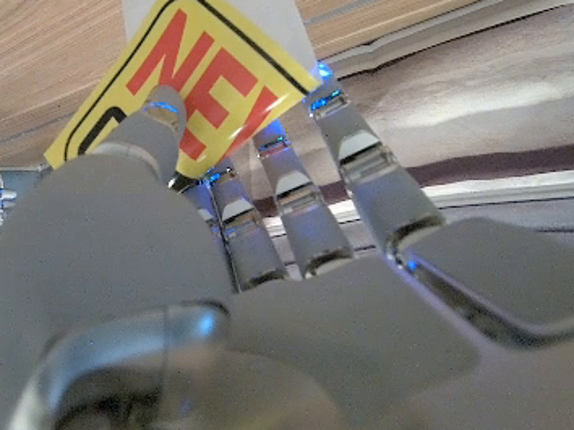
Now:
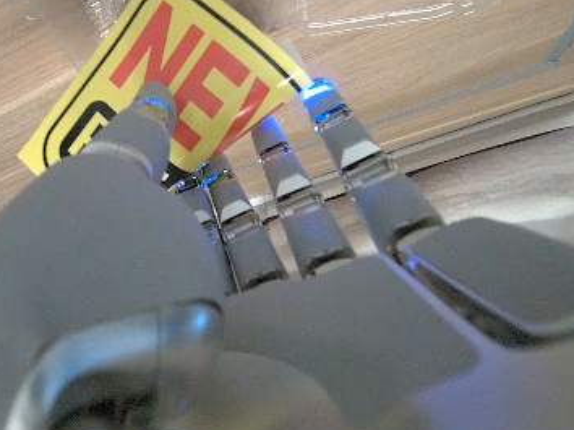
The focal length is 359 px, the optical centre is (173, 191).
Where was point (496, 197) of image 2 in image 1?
[474, 84]
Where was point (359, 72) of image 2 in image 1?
out of view
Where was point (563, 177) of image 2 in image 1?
[545, 61]
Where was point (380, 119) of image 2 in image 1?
out of view
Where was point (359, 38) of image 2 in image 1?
out of view
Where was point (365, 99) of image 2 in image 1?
out of view
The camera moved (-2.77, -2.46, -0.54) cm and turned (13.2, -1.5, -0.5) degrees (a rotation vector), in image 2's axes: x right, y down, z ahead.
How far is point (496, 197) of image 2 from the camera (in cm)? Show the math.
Same point in image 1: (474, 84)
Lens distortion: small, but non-square pixels can throw off triangulation
Depth: about 52.8 cm
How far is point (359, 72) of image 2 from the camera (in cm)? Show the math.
Same point in image 1: out of view, so can't triangulate
Depth: about 39.8 cm
